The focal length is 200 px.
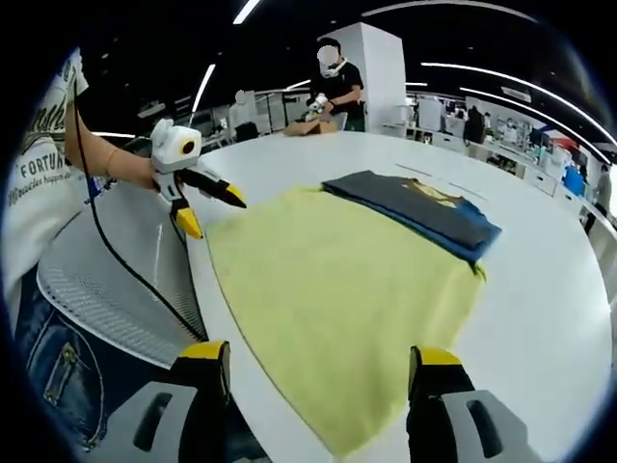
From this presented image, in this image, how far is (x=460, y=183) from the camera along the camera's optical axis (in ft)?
1.37

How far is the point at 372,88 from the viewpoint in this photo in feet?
6.73

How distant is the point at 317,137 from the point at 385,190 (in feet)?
3.10

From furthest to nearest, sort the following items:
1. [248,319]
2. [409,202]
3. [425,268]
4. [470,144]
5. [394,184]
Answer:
[470,144] > [394,184] > [409,202] > [425,268] > [248,319]

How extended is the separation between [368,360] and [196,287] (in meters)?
0.21

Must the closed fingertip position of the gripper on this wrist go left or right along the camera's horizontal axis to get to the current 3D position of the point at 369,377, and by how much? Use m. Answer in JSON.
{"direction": "right", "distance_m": 0.027}

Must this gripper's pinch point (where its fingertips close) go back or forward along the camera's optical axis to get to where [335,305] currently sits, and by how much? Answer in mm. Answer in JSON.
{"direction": "forward", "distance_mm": 54}

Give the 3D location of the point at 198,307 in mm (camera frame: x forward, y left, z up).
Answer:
(197, 135, -64)

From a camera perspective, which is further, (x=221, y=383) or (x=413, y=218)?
(x=413, y=218)

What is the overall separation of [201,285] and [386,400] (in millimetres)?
227

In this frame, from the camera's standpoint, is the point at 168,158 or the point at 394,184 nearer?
the point at 168,158

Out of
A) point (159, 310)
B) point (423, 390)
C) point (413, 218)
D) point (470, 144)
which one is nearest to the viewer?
point (423, 390)

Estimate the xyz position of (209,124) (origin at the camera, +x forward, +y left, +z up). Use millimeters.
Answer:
(4179, 2895, 3400)

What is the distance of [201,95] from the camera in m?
3.51

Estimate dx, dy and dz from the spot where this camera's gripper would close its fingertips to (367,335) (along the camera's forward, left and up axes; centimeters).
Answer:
(2.7, -3.0, -1.4)

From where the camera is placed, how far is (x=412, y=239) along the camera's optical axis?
24.8 centimetres

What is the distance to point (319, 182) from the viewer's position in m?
0.44

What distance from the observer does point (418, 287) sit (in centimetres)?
18.6

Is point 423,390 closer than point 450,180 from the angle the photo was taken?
Yes

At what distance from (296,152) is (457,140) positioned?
1.96 meters

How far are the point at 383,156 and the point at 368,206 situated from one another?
41.1 cm

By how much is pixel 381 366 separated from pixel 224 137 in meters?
6.01

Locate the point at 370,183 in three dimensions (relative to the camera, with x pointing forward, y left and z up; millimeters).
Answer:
(401, -112, 140)

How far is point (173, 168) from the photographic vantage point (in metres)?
0.23

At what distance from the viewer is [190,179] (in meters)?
0.27

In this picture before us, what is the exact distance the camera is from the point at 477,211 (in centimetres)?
29.2

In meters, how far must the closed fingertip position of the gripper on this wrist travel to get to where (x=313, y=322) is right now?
0.04
